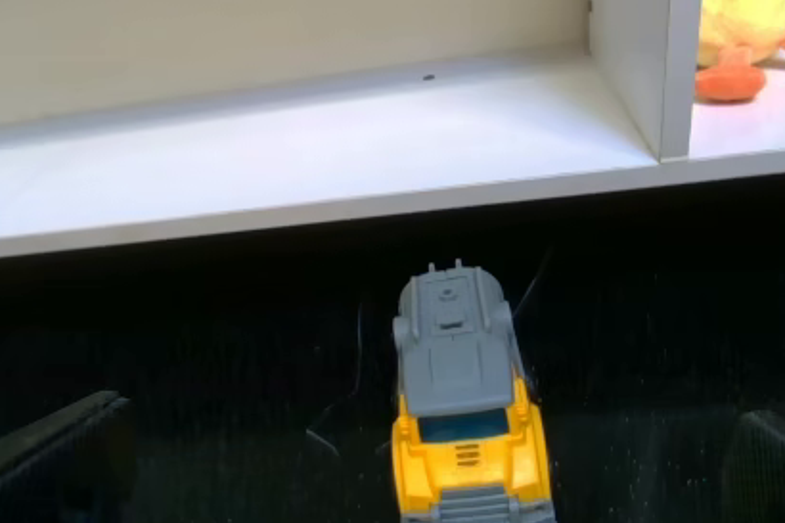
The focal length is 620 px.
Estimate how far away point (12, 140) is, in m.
0.472
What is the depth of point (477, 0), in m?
0.434
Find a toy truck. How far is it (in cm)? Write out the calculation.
Pixel: (470, 449)
Opposite edges: (399, 412), (528, 395)
Span in the image = √((528 - 399)² + (412 - 395)²) = 130 px
Real span ≈ 4.7 cm
Distance from the camera = focal length × real span / span in the image = 620 × 4.7 / 130 = 22.4 cm
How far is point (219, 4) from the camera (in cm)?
44.6
